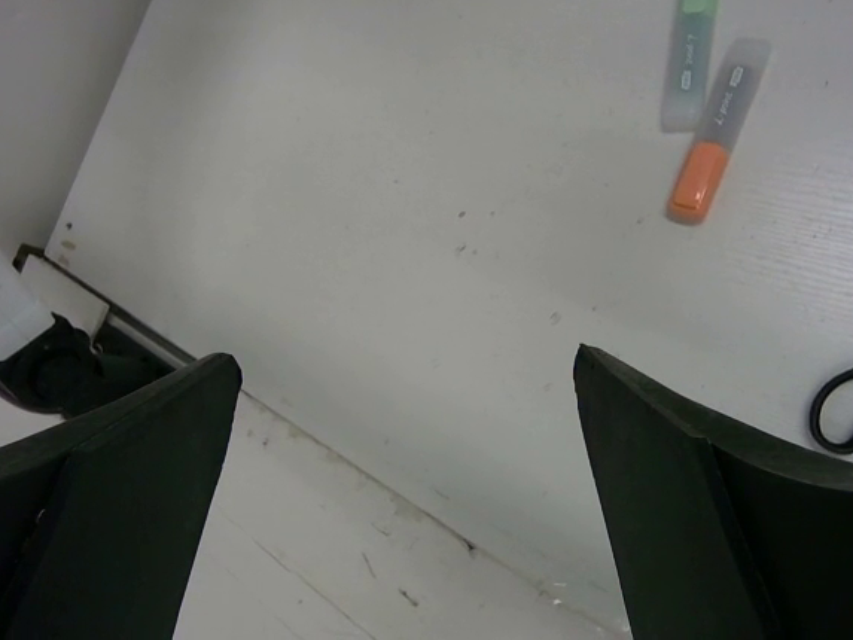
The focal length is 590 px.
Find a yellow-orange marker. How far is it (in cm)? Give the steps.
Position in the image: (745, 60)
Opposite edges: (683, 222), (754, 39)
Size in the image = sqrt((754 - 683)**2 + (222 - 39)**2) = 196 px
Actual size ~ 12.6 cm
Depth = focal length * actual size / size in the image = 590 * 12.6 / 196 = 37.9 cm
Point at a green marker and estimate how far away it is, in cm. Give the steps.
Position in the image: (685, 88)
Opposite edges: (673, 40), (710, 45)
Size in the image = sqrt((710 - 673)**2 + (45 - 40)**2) = 37 px
Actual size ~ 2.5 cm
Depth = focal length * actual size / size in the image = 590 * 2.5 / 37 = 39.9 cm
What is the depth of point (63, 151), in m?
0.731
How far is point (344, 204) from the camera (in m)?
0.500
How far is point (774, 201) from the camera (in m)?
0.344
